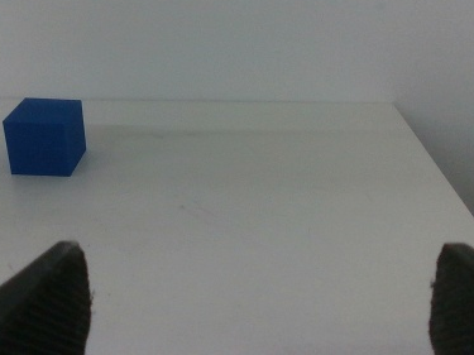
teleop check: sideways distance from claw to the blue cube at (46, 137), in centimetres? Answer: Left 16.4 centimetres.
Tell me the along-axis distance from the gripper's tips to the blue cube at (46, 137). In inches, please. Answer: 13.6 inches.
